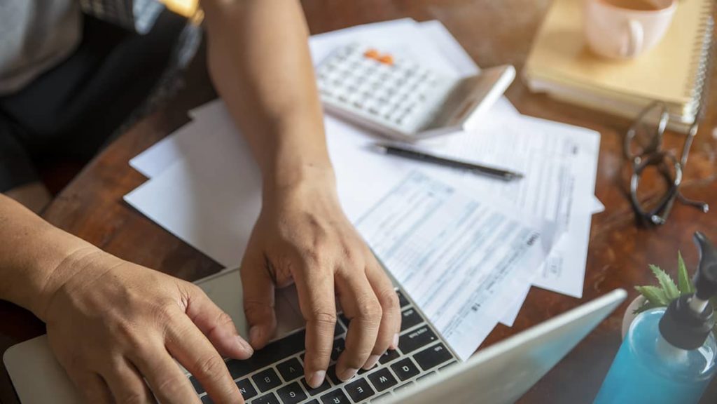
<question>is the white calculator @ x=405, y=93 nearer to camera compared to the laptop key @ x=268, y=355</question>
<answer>No.</answer>
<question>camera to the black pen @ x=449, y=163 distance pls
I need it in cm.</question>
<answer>94.5 cm.</answer>
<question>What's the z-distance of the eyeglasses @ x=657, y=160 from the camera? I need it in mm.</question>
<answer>966 mm.</answer>
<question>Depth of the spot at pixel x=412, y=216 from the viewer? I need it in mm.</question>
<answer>903 mm.</answer>
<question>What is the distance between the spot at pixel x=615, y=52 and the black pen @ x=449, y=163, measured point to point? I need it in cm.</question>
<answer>21.5 cm.</answer>
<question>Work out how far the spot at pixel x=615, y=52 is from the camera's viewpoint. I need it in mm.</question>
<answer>1015 mm.</answer>
